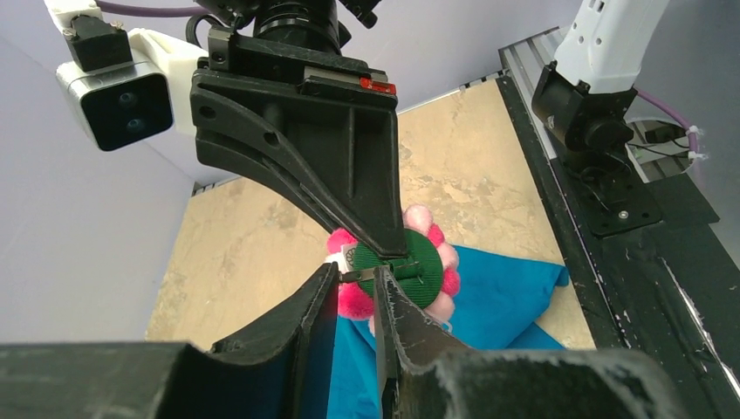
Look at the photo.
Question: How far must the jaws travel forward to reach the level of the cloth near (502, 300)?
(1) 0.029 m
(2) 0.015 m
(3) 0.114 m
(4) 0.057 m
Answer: (3) 0.114 m

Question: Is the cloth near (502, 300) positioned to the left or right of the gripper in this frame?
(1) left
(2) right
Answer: (2) right

